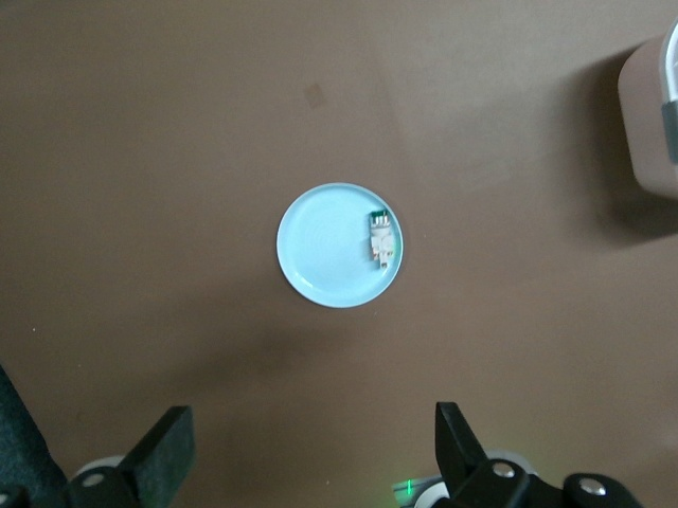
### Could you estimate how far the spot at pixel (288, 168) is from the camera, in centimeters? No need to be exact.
Looks like 60 centimeters.

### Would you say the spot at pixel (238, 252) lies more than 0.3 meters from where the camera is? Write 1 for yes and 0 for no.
1

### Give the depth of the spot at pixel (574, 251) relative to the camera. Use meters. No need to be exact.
I'd say 0.59 meters.

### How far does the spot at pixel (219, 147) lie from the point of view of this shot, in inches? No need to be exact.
Roughly 23 inches.

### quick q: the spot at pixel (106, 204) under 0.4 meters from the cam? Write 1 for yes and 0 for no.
0

